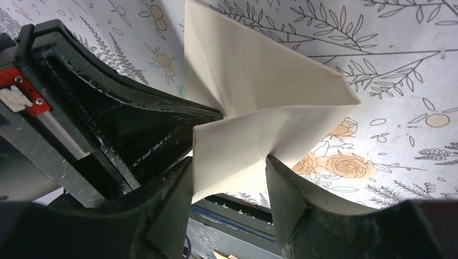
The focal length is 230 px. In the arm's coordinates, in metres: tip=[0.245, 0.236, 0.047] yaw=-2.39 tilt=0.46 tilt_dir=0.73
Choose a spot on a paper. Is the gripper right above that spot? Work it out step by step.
Paper: pixel (283, 98)
Where the gripper would land: (229, 160)
Offset right in the image ≈ 0.018 m
Offset up in the image ≈ 0.028 m
Image right, in the arm's axes = (cos(yaw), sin(yaw)) = (cos(-2.39), sin(-2.39)) = (-0.731, -0.683)
Image up, in the arm's axes = (-sin(yaw), cos(yaw)) = (0.683, -0.731)
Move = offset right · image right + offset up · image up = 0.018 · (-0.731, -0.683) + 0.028 · (0.683, -0.731) = (0.006, -0.033) m
New position = tip + move = (0.245, 0.236) + (0.006, -0.033) = (0.251, 0.203) m
Length of the move = √(0.006² + (-0.033)²) = 0.034 m
Lined up (within 0.02 m)? 0.034 ≥ 0.02, so no
